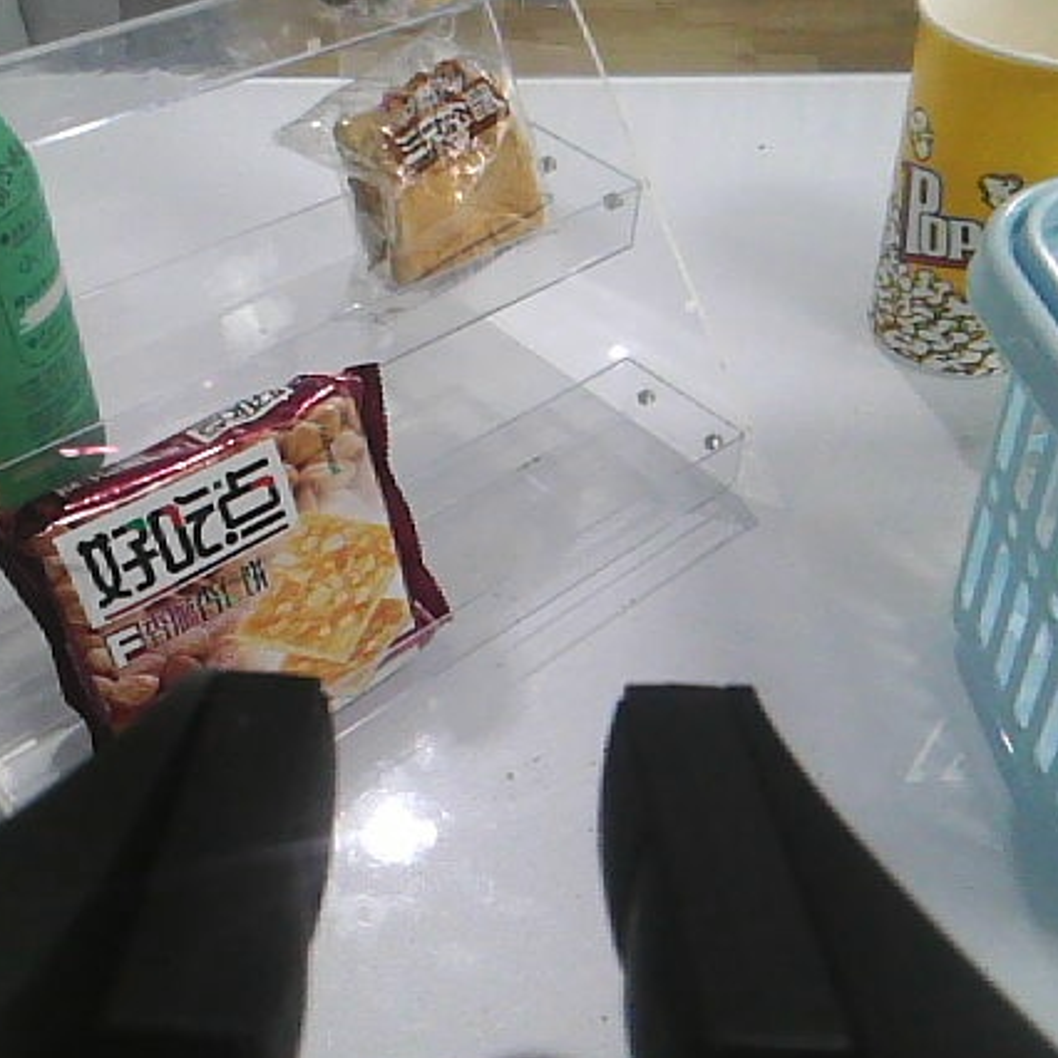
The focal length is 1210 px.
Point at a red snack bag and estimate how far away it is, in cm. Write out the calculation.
Position in the image: (247, 545)
Endpoints: (58, 663), (401, 500)
Apparent size = sqrt((401 - 58)^2 + (663 - 500)^2) = 380 px
Actual size: about 13.6 cm
Depth = focal length * actual size / apparent size = 1210 * 13.6 / 380 = 43.3 cm
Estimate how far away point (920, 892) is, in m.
0.427
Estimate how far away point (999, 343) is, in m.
0.378
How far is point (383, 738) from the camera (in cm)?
47.2
